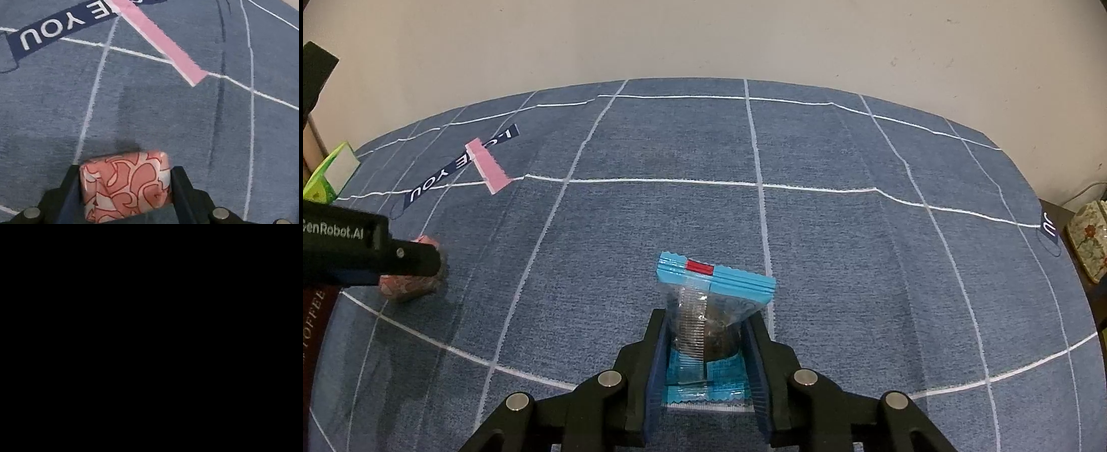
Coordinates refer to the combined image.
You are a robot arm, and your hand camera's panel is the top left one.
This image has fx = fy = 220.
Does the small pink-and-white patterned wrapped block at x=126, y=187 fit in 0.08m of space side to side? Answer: yes
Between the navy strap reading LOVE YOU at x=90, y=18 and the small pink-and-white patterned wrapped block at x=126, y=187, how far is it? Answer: 0.130m
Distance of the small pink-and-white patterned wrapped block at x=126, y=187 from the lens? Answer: 0.104m
